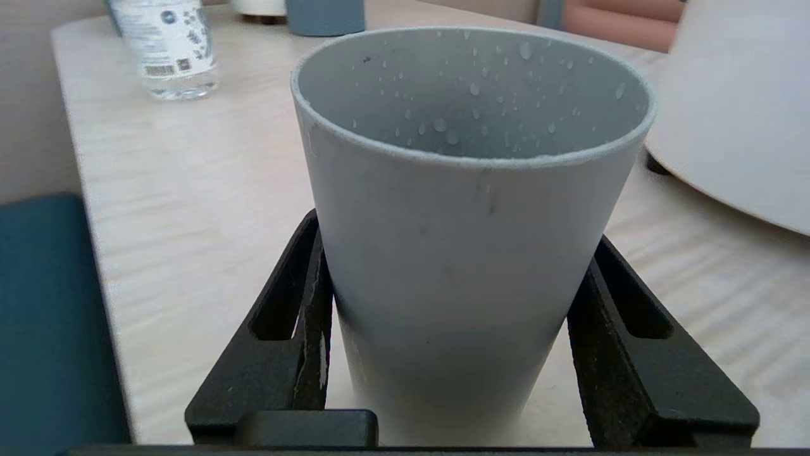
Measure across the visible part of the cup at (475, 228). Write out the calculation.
Physical span ≈ 5.7 cm
Opposite edges: (327, 259), (615, 200)
Apparent span = √((615 - 327)² + (259 - 200)²) = 294 px
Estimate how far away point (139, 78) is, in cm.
42.7
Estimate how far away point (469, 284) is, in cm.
7.2
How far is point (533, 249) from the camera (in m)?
0.068
